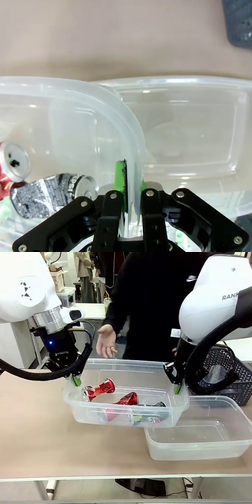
**So how far away from us is point [198, 100] in this picture, in centimetres?**
29.8

**What's the depth to point [109, 43], in centimetres?**
28.2

**Given point [185, 38] and point [198, 149], return the one closer to the camera.**
point [185, 38]

